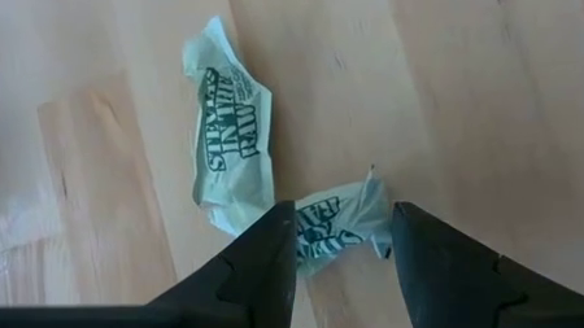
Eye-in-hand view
The estimated depth of point <164, 136> from the camera is 0.141 meters.
Point <4, 211> sits 0.167 meters from the camera.
The camera is separated from point <450, 82> by 0.109 meters.
